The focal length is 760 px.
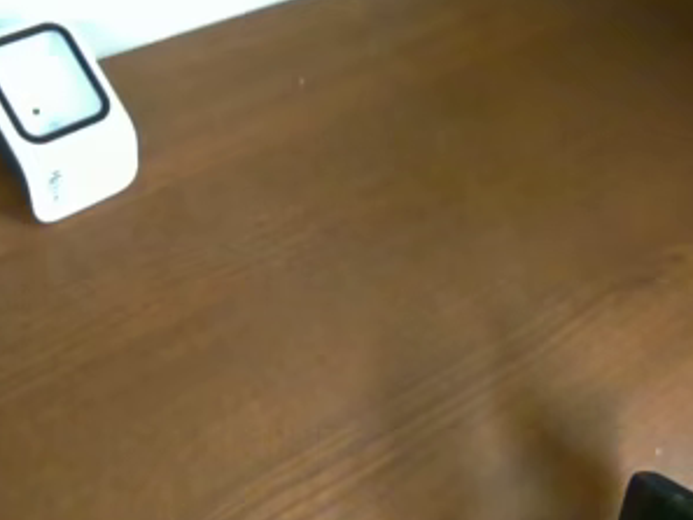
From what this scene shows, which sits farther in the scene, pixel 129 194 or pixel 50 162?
pixel 129 194

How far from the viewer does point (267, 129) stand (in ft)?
2.178

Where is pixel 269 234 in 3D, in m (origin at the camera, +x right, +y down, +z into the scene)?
(-0.063, -0.021, 0.603)

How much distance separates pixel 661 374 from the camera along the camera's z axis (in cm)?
63.9

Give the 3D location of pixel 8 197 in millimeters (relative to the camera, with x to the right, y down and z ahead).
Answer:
(-258, -48, 549)

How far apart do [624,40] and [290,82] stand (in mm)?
417

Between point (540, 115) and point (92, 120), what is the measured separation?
17.75 inches

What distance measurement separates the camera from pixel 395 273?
617 mm

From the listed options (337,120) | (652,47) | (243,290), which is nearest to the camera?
(243,290)

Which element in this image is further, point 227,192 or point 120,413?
point 227,192

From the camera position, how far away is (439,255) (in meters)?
0.642

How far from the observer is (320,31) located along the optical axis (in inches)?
29.88

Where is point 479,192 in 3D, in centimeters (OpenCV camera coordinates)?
(11.5, -6.0, 69.5)

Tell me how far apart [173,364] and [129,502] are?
0.324 ft

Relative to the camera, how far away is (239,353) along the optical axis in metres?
0.538

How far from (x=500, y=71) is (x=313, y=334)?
0.388 m

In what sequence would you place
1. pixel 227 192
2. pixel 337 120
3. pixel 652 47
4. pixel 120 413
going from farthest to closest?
1. pixel 652 47
2. pixel 337 120
3. pixel 227 192
4. pixel 120 413

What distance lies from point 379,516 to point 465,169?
0.334 metres

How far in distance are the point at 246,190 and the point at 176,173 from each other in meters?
0.059

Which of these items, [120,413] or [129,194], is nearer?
[120,413]

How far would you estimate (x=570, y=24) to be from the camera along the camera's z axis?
2.905 feet

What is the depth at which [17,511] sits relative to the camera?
43.5 centimetres

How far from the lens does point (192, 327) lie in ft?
1.762
